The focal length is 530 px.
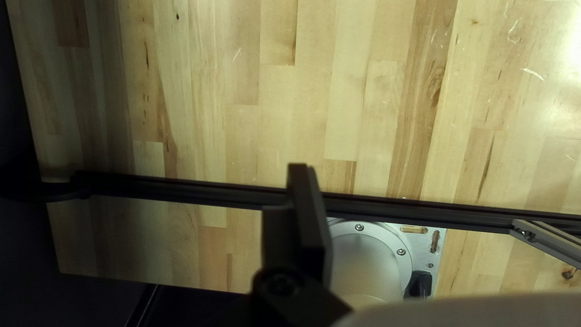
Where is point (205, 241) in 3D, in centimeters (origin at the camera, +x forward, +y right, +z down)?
(62.6, -10.4, 9.5)

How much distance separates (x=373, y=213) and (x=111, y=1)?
34.7cm

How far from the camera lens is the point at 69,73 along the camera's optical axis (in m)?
0.548

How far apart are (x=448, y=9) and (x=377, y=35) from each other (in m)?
0.064

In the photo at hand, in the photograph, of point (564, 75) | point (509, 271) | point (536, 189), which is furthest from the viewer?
point (509, 271)

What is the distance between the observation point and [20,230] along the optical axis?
62.1cm

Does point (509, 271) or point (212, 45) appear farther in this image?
point (509, 271)

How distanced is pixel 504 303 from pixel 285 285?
40 mm

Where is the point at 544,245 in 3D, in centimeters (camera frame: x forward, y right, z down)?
(53.1, 24.6, 8.0)

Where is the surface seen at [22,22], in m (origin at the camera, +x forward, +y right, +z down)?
(0.527, -0.277, -0.146)

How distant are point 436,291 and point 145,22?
1.447 ft

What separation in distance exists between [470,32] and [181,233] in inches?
14.93

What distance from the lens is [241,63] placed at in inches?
20.76

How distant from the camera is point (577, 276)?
59.8 centimetres

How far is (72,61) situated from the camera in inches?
21.34

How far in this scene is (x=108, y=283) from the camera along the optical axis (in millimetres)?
872

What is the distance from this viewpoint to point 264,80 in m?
0.533

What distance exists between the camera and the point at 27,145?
61.7 centimetres

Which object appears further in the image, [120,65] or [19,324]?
[19,324]

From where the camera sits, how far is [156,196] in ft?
1.915

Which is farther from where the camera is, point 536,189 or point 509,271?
point 509,271

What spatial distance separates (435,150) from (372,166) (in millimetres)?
64

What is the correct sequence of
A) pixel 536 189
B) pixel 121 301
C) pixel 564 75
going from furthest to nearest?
1. pixel 121 301
2. pixel 536 189
3. pixel 564 75
